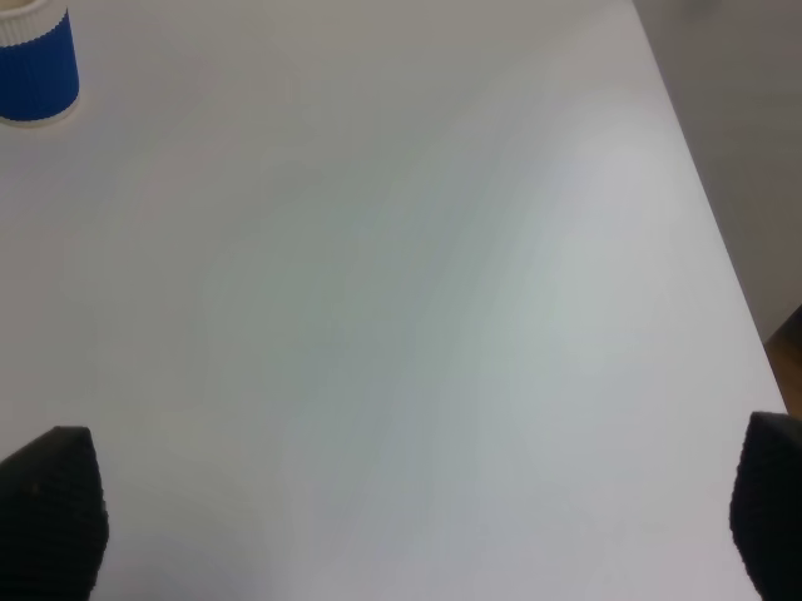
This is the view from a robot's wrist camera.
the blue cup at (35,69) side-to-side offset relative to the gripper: left by 18 cm
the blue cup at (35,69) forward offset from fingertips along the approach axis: 30 cm
